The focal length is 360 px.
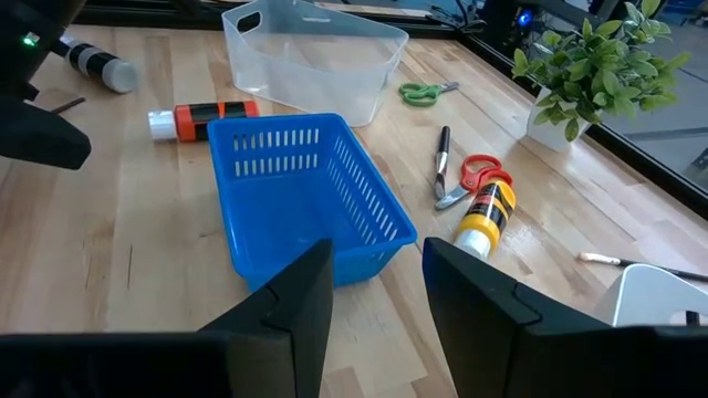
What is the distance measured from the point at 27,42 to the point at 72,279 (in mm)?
164

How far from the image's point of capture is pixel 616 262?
324 mm

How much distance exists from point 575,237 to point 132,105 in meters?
0.471

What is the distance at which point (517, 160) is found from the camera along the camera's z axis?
0.431m

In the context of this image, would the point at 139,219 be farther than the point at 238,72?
No

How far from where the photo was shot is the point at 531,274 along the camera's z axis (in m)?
0.300

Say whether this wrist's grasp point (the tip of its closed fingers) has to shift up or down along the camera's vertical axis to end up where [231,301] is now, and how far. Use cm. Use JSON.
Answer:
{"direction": "down", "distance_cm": 5.1}

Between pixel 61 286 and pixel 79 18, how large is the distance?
0.453m

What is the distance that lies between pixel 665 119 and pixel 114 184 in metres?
3.689

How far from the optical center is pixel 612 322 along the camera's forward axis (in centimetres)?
17.5

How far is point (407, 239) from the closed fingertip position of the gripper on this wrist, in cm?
12.1

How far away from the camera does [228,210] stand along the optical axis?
0.219m

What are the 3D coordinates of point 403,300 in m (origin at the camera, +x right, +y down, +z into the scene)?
(0.036, 0.075, 0.260)

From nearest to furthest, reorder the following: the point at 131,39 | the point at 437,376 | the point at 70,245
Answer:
the point at 437,376 → the point at 70,245 → the point at 131,39

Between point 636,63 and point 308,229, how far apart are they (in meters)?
0.370

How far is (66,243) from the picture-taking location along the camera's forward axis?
24.6 cm

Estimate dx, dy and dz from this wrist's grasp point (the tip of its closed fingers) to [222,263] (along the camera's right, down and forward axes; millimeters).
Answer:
(-103, 30, 147)

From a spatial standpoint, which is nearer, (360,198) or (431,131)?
(360,198)

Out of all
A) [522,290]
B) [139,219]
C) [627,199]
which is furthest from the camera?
[627,199]

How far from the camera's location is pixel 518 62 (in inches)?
17.30

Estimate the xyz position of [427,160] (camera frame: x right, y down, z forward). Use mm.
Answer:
(83, -39, 399)

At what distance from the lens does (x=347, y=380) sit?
21.2 centimetres

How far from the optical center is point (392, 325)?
0.243 metres

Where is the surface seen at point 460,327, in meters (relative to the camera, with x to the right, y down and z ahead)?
(0.026, 0.032, 0.087)

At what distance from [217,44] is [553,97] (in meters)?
0.458

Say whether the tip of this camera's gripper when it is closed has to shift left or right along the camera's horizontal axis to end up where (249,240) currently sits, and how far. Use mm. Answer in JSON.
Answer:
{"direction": "left", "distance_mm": 89}
